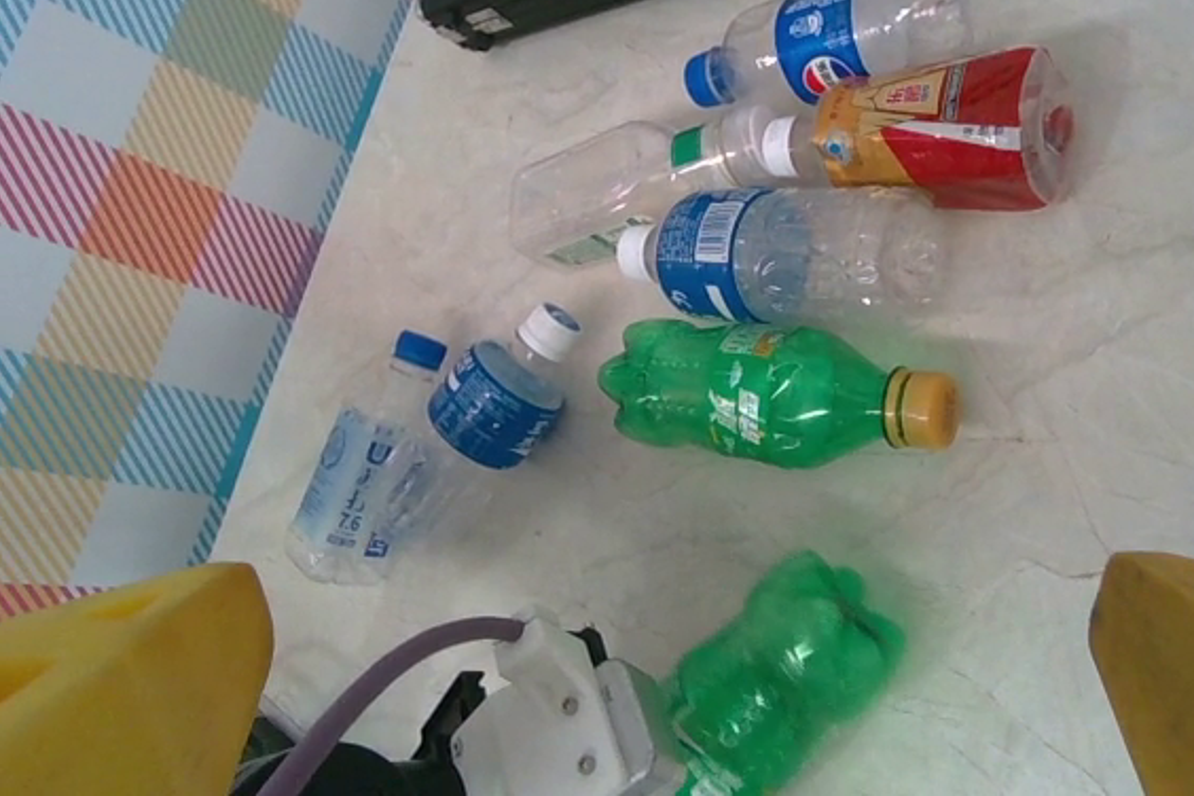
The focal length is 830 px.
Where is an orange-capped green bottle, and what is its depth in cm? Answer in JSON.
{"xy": [771, 394], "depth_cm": 33.6}
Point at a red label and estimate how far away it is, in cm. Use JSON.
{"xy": [941, 130], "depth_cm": 32.5}
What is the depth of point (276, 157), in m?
0.769
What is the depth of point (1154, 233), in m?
0.319
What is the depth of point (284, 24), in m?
0.765
